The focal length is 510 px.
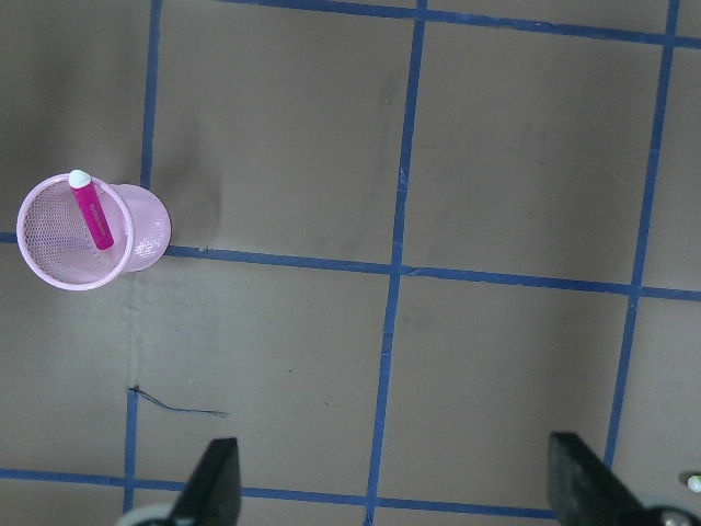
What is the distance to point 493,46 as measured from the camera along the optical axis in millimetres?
477

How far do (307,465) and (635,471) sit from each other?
0.34 metres

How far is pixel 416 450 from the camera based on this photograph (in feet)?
1.70

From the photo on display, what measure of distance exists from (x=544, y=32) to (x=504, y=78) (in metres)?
0.06

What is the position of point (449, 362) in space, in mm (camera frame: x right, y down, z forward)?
(97, 99, 509)

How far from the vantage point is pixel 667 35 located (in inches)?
18.80

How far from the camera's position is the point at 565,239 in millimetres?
497

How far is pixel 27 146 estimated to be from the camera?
0.48 metres

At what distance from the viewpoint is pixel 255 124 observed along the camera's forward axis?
48.2cm

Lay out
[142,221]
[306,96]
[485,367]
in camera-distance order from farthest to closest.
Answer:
1. [485,367]
2. [306,96]
3. [142,221]

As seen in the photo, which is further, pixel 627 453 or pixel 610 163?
pixel 627 453

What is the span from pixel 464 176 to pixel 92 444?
45.6 centimetres

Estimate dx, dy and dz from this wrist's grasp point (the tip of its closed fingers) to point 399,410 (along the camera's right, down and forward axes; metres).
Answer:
(0.035, 0.091, 0.354)

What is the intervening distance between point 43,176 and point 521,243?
46.5cm

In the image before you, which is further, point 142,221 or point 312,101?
point 312,101

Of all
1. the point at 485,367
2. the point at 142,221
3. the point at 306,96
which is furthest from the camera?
the point at 485,367

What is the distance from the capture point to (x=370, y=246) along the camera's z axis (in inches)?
19.50

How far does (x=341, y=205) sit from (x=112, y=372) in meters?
0.28

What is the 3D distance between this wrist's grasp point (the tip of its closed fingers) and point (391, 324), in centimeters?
34.5

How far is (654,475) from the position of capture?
1.724ft

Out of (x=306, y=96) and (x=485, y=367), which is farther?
(x=485, y=367)

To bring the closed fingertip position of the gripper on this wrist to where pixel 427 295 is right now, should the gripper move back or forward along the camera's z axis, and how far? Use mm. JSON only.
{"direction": "forward", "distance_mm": 341}

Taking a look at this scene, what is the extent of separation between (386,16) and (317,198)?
18.0 centimetres

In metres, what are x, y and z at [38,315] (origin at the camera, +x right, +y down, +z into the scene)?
(-0.308, 0.051, 0.498)

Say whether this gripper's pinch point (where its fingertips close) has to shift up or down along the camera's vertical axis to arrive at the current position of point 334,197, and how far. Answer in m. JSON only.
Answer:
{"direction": "up", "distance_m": 0.120}

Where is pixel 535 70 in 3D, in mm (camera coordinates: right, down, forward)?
(172, -181, 479)

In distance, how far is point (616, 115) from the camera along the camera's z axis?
1.591 feet
